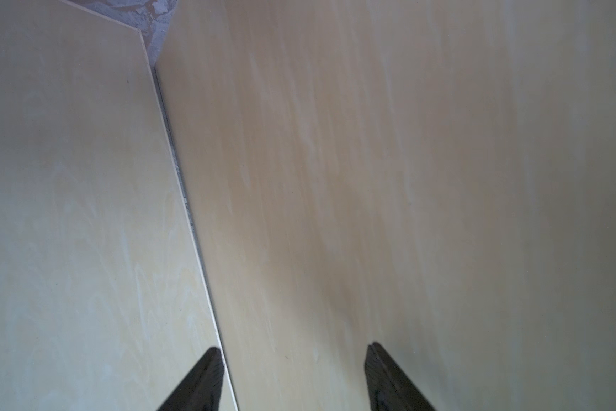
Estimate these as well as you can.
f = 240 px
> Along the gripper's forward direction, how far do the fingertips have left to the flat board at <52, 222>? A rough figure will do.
12 cm
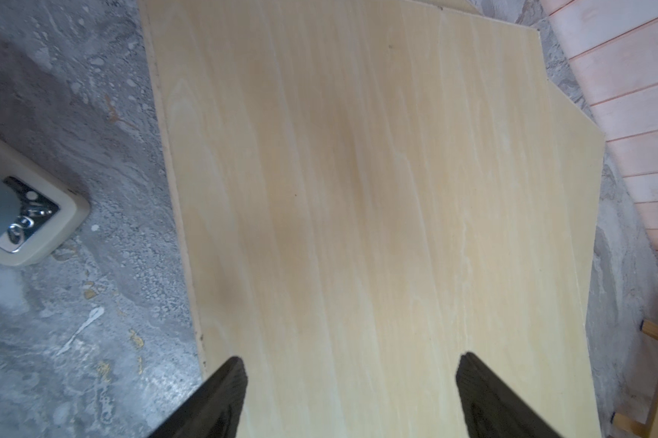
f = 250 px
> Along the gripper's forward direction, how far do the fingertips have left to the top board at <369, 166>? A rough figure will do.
9 cm
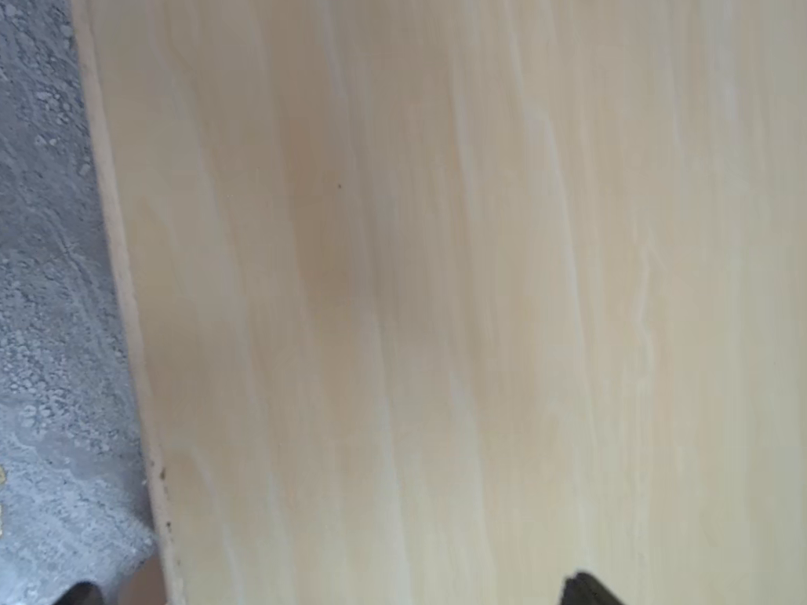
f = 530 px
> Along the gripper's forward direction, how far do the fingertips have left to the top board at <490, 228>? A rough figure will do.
8 cm
